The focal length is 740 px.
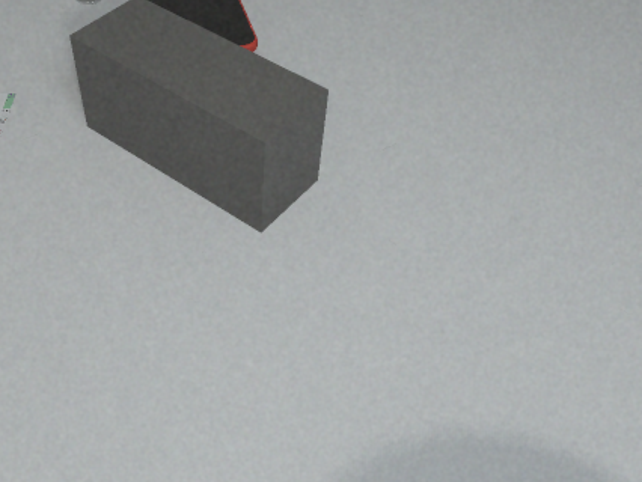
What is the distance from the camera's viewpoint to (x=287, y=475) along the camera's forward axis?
12.70 inches

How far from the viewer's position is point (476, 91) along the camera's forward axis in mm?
512

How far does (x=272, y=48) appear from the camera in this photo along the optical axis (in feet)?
1.724

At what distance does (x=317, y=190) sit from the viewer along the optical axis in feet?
1.436

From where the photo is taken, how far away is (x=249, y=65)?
0.401 metres

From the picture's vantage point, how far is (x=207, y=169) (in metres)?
0.406

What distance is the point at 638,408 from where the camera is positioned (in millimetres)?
362

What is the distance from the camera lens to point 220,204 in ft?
1.374

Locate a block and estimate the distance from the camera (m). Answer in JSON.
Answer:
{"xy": [201, 109], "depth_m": 0.376}
